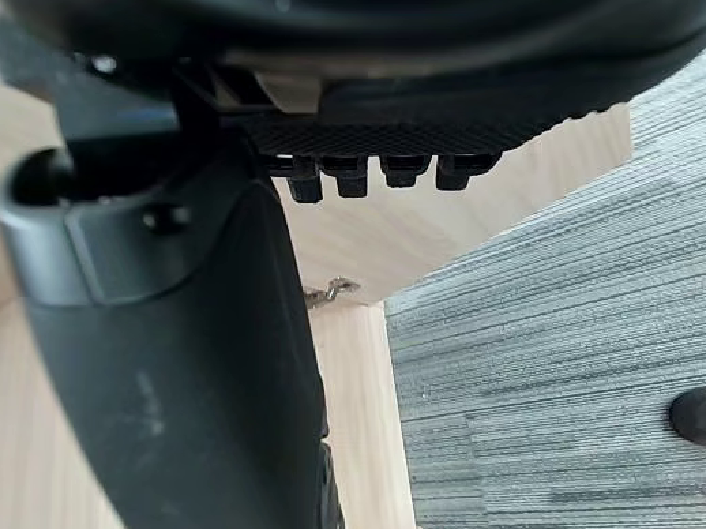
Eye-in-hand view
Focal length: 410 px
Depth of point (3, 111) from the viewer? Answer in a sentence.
Point (3, 111) lies at roughly 27.4 cm from the camera.
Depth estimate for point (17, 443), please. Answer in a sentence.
Point (17, 443) lies at roughly 39.8 cm from the camera.
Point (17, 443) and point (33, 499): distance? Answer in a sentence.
The direct distance between point (17, 443) and point (33, 499) works out to 6.8 cm.
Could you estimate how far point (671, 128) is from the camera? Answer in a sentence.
The z-distance from the camera to point (671, 128) is 55.7 cm.
